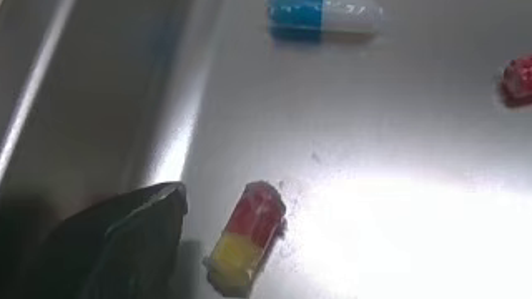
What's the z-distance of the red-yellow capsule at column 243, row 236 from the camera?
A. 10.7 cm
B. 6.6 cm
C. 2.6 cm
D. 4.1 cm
A
